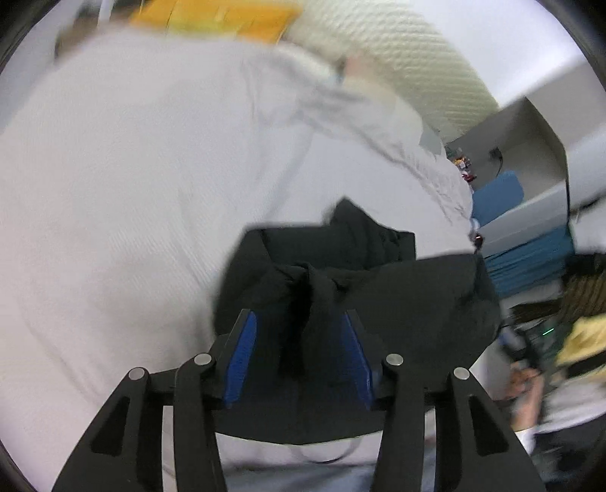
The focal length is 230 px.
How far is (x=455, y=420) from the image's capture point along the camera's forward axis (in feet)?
0.151

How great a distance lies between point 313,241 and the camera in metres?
0.376

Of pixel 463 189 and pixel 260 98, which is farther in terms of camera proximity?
pixel 463 189

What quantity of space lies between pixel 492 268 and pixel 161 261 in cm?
242.7

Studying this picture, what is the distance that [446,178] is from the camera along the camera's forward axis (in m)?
0.822

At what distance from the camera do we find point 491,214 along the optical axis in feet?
3.555

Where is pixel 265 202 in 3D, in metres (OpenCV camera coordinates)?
(-0.058, -0.089, 0.400)

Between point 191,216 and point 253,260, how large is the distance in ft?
0.400

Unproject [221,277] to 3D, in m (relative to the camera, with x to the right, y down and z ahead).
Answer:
(-0.110, 0.033, 0.317)

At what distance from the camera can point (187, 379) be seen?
2.60 inches

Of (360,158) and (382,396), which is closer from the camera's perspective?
(382,396)

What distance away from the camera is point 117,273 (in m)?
0.251

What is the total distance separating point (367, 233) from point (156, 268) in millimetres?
385

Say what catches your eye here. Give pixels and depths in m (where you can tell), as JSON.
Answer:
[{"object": "black garment", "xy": [398, 295]}, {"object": "pale grey bed sheet", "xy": [132, 189], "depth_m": 0.292}, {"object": "cream quilted headboard", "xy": [398, 56]}]

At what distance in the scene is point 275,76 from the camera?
0.479m

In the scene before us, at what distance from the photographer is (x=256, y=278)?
298 millimetres

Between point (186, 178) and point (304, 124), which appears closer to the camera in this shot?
point (186, 178)

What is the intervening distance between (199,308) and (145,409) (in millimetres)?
253
